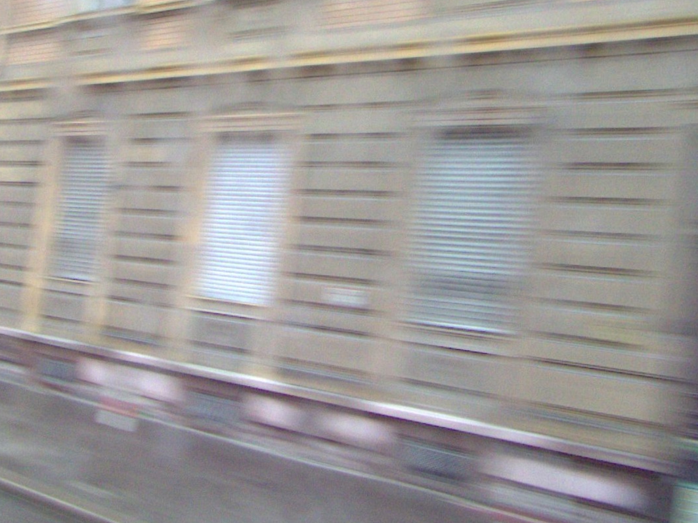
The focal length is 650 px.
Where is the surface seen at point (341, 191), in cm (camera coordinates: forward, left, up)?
(696, 10, 71)

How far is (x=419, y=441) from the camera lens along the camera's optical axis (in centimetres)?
637

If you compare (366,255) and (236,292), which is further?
(236,292)

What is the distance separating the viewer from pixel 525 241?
6.26 metres

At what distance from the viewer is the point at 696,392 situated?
5837 mm

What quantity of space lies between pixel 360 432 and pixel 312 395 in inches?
24.6

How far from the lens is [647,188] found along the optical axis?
5936mm

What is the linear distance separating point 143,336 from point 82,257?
1671 mm

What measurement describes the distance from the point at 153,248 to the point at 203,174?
108 centimetres

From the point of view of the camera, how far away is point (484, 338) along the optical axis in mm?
6321

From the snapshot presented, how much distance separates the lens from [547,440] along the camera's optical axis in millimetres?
5863

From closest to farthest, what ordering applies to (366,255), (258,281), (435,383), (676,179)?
(676,179), (435,383), (366,255), (258,281)

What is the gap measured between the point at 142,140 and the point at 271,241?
7.41ft

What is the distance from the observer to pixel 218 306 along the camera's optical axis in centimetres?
747

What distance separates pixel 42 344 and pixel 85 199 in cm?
202

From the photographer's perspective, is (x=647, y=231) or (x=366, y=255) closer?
(x=647, y=231)

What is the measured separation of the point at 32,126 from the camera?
889cm

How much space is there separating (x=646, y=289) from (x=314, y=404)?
319 cm

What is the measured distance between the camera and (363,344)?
21.9 ft

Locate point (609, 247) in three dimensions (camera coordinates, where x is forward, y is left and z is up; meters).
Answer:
(5.96, -2.17, 0.10)

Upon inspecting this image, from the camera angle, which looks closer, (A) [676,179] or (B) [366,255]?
(A) [676,179]

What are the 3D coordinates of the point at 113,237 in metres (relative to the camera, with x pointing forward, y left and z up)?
(8.12, 3.05, 0.32)

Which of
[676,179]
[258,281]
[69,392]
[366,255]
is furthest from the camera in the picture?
[69,392]
